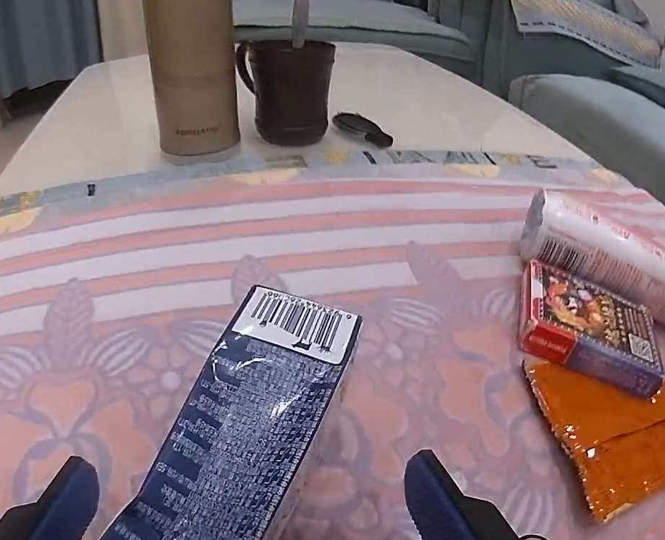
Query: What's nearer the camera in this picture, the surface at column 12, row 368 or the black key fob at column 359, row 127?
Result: Looks like the surface at column 12, row 368.
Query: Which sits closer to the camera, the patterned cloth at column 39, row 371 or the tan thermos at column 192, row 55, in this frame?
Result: The patterned cloth is closest.
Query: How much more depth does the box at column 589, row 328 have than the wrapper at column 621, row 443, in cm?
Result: Approximately 4.2 centimetres.
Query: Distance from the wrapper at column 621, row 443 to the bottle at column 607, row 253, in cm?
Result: They're about 11.3 centimetres apart.
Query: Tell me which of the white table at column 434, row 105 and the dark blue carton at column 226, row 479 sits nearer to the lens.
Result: The dark blue carton is in front.
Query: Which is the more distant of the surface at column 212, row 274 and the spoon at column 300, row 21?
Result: Farther: the spoon at column 300, row 21
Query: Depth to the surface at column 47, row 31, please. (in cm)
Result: Roughly 146.7 centimetres.
